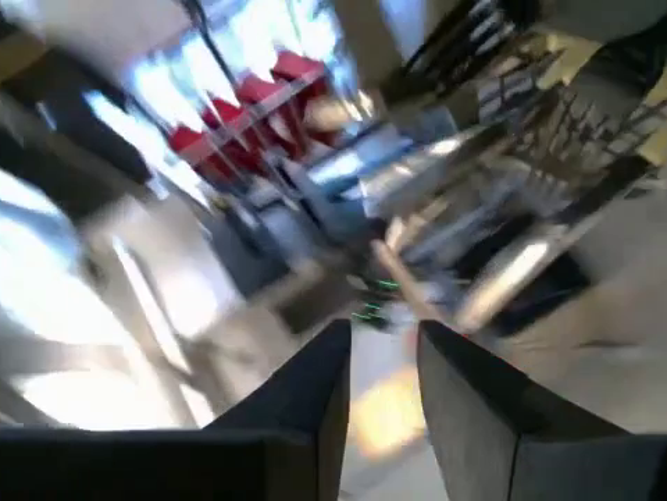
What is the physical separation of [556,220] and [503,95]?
64mm

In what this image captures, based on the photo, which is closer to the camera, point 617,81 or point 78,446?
point 78,446

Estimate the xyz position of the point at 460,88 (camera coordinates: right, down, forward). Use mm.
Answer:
(57, -73, 202)

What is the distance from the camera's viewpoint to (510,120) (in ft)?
0.723

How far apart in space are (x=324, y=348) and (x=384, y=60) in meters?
0.143

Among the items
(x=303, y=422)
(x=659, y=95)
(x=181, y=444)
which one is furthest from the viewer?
(x=659, y=95)

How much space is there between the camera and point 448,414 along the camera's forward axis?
7.6cm

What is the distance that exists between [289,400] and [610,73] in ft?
0.600

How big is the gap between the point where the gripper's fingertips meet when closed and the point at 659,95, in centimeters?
14.0

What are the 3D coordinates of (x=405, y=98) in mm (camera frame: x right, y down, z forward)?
(32, -67, 198)

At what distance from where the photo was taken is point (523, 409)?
0.197 feet

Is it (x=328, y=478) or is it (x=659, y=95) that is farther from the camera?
(x=659, y=95)

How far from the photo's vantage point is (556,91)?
20.2 cm

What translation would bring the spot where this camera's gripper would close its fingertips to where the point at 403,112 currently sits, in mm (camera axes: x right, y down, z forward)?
(21, -83, 96)

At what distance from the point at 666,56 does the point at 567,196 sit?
0.065m

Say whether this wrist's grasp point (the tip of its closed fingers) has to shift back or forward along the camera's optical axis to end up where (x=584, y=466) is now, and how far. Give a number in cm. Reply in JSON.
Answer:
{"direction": "back", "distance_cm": 7.0}

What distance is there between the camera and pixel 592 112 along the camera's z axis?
7.59 inches

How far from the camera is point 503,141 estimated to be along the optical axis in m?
0.221

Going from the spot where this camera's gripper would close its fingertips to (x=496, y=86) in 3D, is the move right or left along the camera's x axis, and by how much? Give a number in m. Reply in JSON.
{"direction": "right", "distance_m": 0.064}

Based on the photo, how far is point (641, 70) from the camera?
161 mm

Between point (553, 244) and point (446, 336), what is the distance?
0.449 feet

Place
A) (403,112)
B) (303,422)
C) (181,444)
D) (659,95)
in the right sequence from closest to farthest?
(181,444), (303,422), (659,95), (403,112)

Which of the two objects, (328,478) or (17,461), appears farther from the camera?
(328,478)

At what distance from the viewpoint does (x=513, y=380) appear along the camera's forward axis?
0.225ft

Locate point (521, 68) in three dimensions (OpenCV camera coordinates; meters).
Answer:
(0.084, -0.081, 0.198)

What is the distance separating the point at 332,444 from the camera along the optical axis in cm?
6.9

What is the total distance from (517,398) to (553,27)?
169 millimetres
